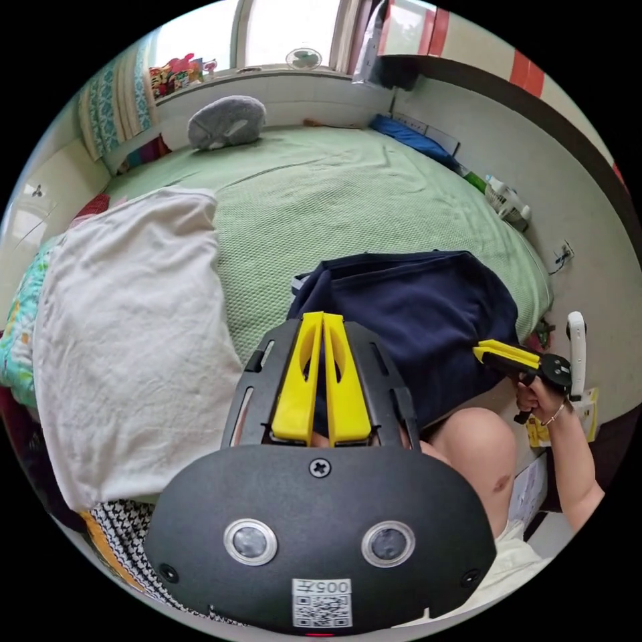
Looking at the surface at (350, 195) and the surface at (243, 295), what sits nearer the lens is the surface at (243, 295).
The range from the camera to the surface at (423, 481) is 4.2 cm.
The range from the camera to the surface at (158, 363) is 13.3 cm.
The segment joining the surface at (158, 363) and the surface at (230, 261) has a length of 23.9 cm.
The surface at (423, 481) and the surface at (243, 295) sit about 31.4 cm from each other.
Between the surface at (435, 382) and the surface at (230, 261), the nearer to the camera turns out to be the surface at (435, 382).
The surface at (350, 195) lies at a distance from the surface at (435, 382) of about 48.7 cm.
